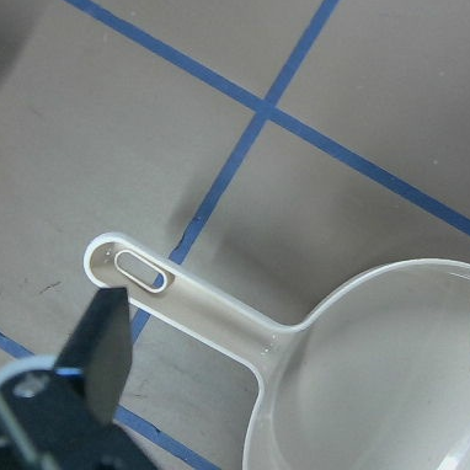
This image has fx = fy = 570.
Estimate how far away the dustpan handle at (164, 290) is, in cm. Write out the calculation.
Real size ≈ 14.9 cm
Edge pixels: (87, 247), (274, 353)
Size in pixels = √((274 - 87)² + (353 - 247)²) = 215 px
Depth = focal length × real size / size in pixels = 570 × 14.9 / 215 = 39.5 cm
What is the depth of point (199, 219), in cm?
40.4
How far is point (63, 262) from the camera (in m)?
0.41
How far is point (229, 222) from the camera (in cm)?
40.3
